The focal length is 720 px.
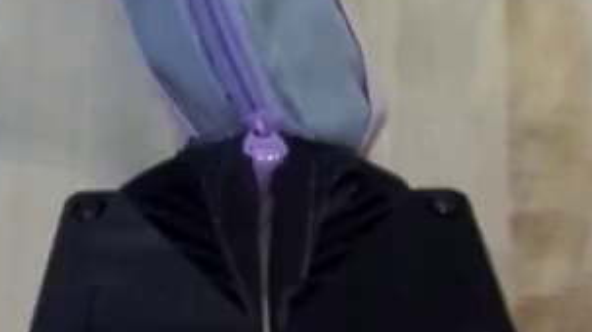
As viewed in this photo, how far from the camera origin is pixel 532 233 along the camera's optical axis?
296 mm

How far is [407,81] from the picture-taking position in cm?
30.3

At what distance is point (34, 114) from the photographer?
302mm

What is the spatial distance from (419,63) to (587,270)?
106 mm

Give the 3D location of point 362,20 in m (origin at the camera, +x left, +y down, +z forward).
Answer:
(-0.029, -0.063, 0.305)

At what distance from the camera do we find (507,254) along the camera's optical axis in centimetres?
29.6

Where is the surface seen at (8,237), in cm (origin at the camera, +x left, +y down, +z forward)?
(12.0, 3.0, 29.7)

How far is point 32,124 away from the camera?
302 mm

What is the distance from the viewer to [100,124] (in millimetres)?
302

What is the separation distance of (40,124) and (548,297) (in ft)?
0.722

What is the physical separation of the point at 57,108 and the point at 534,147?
0.659 feet

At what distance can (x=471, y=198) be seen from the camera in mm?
298

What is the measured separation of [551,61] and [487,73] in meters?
0.027

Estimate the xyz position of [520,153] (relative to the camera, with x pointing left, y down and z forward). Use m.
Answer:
(-0.092, -0.006, 0.300)

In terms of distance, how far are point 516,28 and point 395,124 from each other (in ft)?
0.218

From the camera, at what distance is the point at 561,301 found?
0.293m

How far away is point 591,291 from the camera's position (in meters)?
0.294
